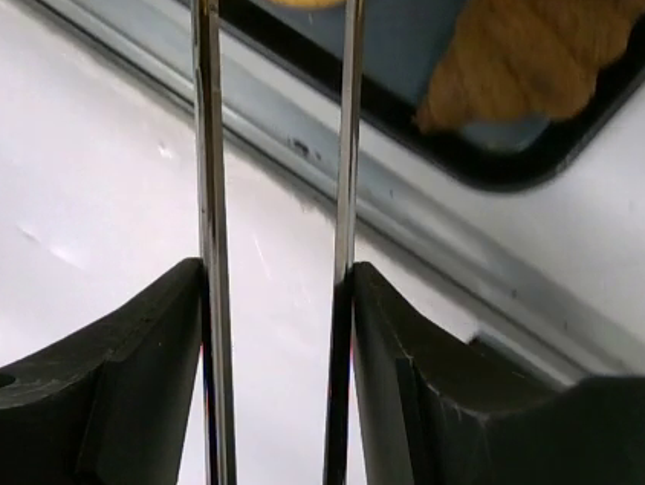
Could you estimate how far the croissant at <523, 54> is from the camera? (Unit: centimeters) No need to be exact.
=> Approximately 25 centimeters.
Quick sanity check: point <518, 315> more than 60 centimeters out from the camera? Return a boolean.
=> false
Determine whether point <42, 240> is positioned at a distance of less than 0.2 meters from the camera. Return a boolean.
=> false
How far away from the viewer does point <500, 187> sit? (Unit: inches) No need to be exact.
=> Point <500, 187> sits about 12 inches away.
